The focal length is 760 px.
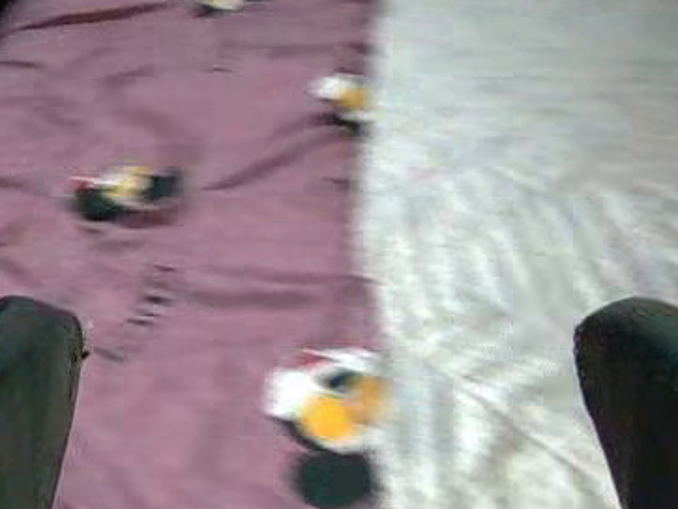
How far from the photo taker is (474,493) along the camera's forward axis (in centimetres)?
49.9

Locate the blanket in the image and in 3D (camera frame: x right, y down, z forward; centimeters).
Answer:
[145, 307], at (-14.8, 4.1, 57.1)

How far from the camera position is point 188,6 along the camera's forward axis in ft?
3.335

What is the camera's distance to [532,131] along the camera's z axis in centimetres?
89.4

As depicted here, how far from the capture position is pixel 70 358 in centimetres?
9.5

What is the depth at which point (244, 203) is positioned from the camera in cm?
68.5

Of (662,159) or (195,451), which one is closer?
(195,451)

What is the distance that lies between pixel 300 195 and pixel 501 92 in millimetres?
384

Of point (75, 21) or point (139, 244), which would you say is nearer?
point (139, 244)

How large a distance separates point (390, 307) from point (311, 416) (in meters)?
0.158

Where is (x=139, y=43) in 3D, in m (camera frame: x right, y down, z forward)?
(-0.247, -0.259, 0.931)

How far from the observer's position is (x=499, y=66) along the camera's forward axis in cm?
103.4

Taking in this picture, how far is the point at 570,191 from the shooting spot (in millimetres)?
798

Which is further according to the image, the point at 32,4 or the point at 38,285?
the point at 32,4

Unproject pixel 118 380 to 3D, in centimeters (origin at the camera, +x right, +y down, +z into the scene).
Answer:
(-15.3, 8.8, 51.7)

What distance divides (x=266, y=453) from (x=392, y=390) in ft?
0.400

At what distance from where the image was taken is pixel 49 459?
8.7 centimetres

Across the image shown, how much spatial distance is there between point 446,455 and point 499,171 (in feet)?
1.267
